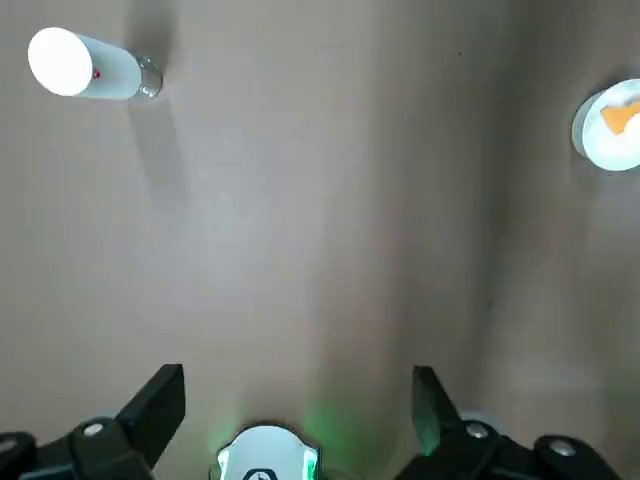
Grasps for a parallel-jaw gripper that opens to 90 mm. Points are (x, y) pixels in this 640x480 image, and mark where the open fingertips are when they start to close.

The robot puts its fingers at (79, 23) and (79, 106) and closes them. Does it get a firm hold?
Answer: Yes

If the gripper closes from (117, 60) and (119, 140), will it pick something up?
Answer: No

